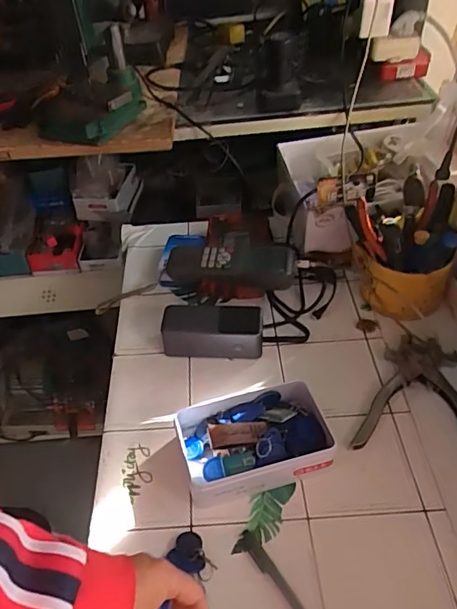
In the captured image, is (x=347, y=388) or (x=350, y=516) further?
(x=347, y=388)

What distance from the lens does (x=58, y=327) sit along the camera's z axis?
1.380 meters

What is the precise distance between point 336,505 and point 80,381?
40.71 inches

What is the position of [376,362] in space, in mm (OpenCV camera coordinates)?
(184, 72, 632)

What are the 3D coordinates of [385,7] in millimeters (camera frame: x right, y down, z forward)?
(239, -450, 803)

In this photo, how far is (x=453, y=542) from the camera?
0.480 m

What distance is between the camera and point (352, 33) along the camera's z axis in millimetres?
980

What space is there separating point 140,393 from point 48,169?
0.620 meters

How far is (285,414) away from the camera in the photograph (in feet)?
1.837

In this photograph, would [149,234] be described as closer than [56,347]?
Yes

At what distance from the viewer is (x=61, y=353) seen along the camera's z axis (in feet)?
4.596

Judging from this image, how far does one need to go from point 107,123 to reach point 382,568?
0.678 meters

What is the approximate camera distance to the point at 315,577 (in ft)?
1.517

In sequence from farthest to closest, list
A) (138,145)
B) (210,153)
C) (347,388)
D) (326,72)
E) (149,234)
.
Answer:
1. (210,153)
2. (326,72)
3. (149,234)
4. (138,145)
5. (347,388)

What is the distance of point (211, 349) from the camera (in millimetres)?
648

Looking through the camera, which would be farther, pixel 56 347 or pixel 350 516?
pixel 56 347

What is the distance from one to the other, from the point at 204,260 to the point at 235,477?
31.6 cm

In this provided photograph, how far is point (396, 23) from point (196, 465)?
74.5cm

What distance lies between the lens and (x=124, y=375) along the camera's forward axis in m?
0.650

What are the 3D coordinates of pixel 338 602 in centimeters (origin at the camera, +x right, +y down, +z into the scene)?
(10.0, 26.9, 44.7)

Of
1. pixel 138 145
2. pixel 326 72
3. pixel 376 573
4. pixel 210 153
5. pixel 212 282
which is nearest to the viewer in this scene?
pixel 376 573

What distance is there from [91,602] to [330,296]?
1.727ft

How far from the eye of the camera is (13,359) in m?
1.278
